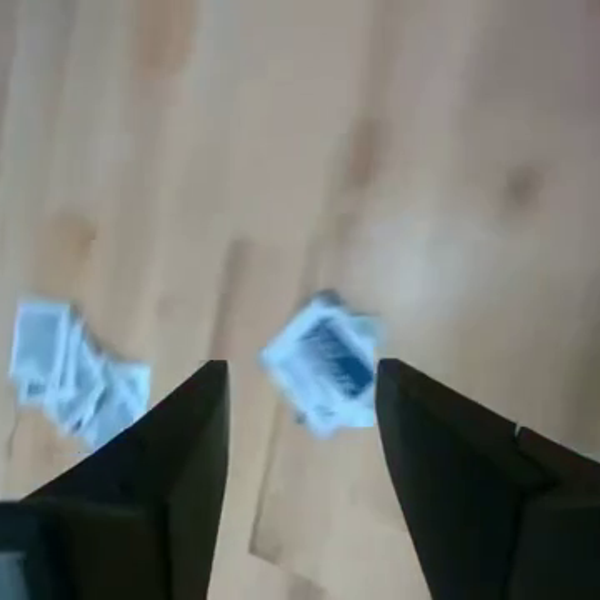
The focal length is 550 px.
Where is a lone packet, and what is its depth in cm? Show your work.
Pixel: (327, 362)
Opposite edges: (297, 310), (372, 424)
Size in pixels = √((372 - 297)² + (424 - 310)²) = 136 px
Physical size ≈ 6.2 cm
Distance from the camera = focal length · physical size / size in pixels = 550 · 6.2 / 136 = 25.1 cm
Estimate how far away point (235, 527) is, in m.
0.279
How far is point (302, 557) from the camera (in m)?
0.263
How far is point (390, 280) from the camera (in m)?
0.240
